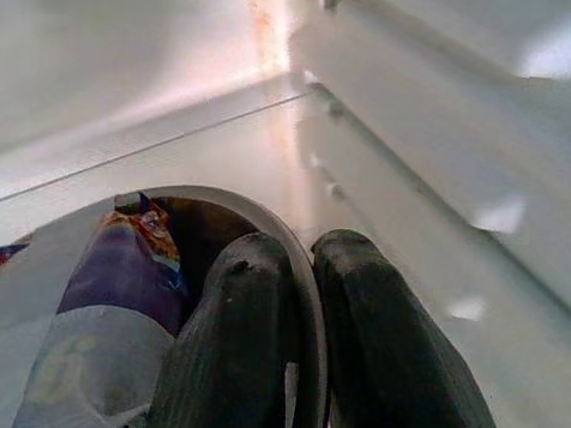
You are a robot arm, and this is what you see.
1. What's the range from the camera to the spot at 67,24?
It's 22.2 centimetres away.
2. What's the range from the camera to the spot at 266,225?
It's 12.5 centimetres away.
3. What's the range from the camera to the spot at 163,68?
It's 25.5 centimetres away.
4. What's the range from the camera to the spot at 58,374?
It's 8.3 centimetres away.
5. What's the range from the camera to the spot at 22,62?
It's 22.4 centimetres away.
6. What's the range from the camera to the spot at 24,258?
It's 12.2 centimetres away.
